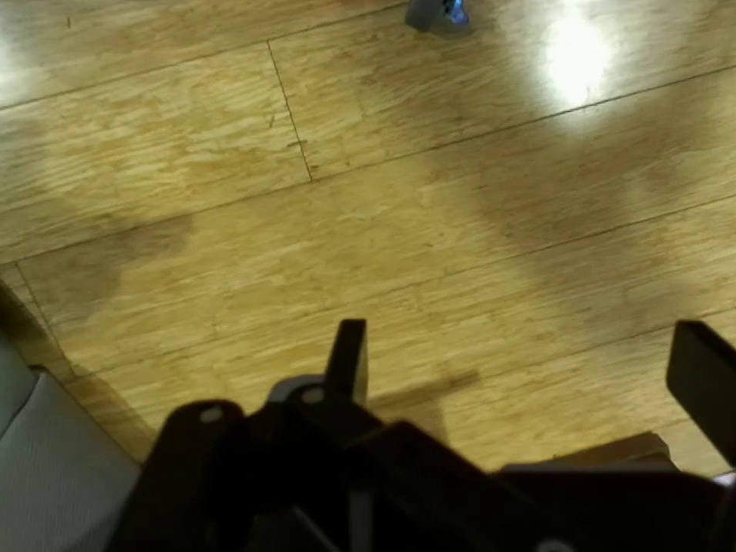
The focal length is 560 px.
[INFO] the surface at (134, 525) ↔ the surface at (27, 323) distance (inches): 24.1
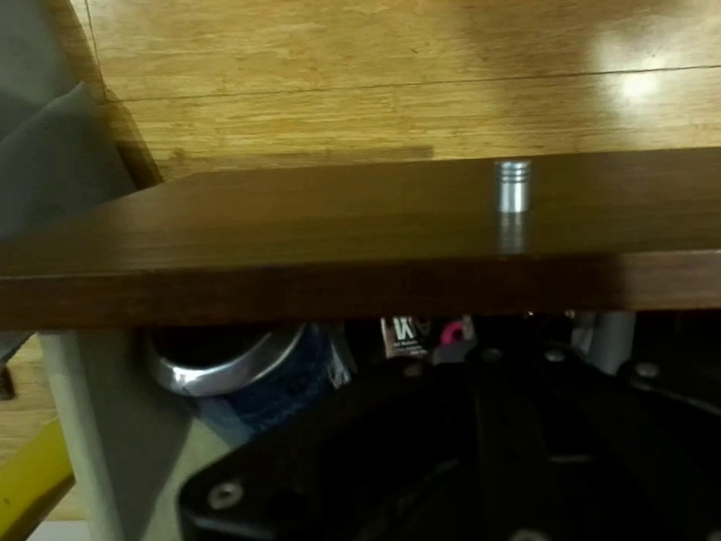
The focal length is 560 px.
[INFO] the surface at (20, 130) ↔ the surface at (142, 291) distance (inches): 25.3
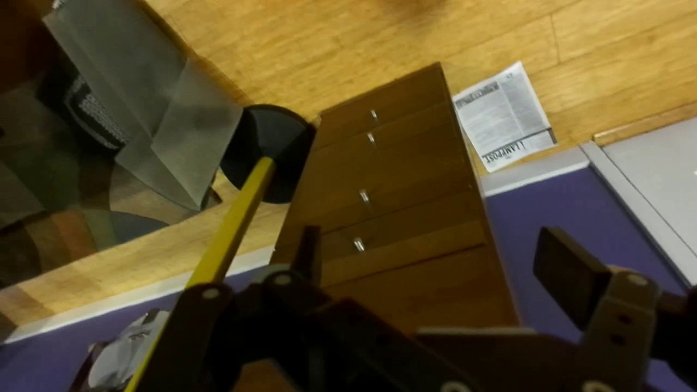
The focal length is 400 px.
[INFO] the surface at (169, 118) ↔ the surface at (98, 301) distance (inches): 48.0
